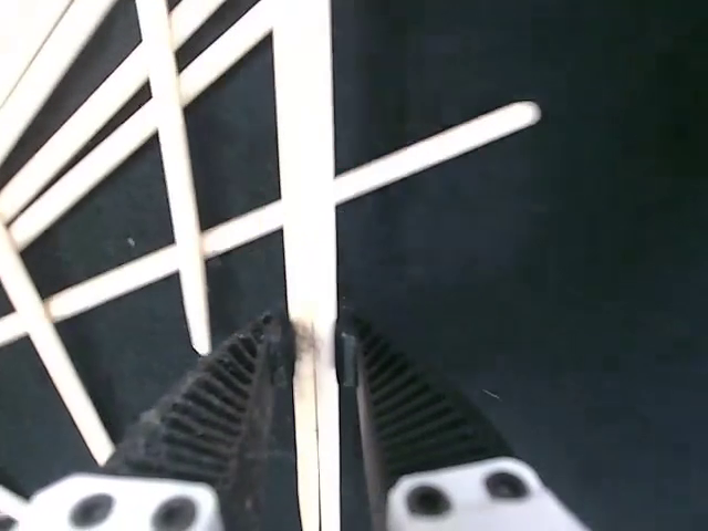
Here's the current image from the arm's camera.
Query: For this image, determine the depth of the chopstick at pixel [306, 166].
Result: 12.3 cm.
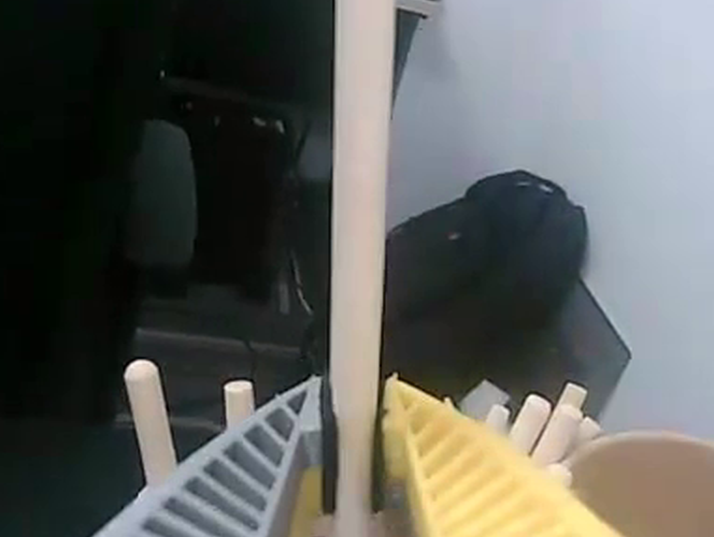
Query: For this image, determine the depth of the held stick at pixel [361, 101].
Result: 11.2 cm.
